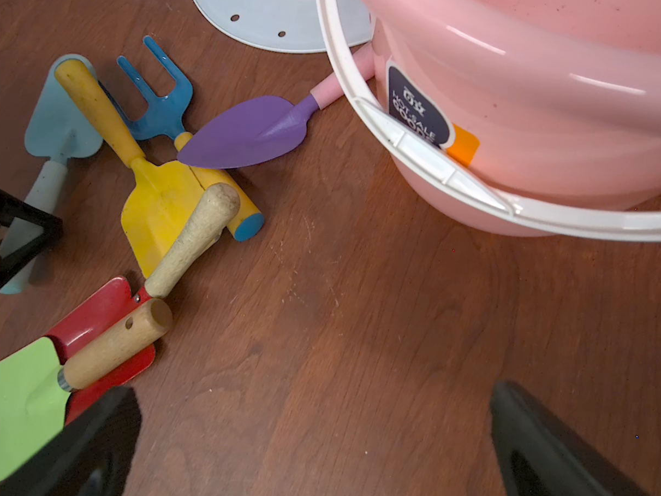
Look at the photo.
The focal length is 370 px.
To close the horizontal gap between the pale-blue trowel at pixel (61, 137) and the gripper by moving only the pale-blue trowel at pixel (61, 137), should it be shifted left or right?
right
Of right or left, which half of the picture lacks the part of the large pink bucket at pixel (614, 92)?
left
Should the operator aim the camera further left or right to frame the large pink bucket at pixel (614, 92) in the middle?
right
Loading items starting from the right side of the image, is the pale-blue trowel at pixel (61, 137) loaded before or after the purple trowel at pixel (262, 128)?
after
